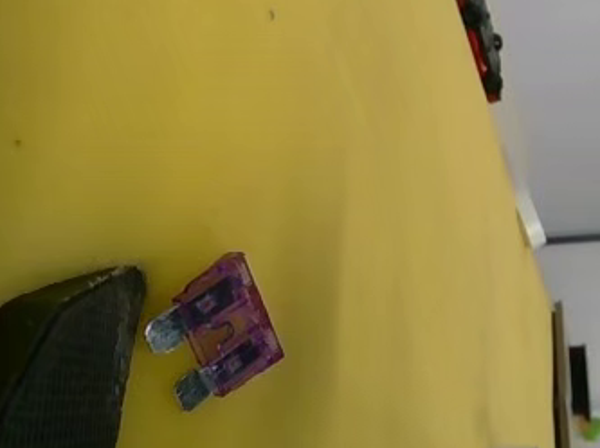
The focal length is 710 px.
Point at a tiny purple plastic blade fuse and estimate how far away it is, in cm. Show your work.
Location: (218, 330)
Edges: (187, 284), (242, 383)
Apparent size = √((242 − 187)² + (383 − 284)²) = 113 px
Actual size ≈ 1.7 cm
Depth = focal length × actual size ÷ apparent size = 710 × 1.7 ÷ 113 = 10.7 cm
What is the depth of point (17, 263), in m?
0.085
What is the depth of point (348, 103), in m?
0.206
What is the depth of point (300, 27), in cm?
17.8
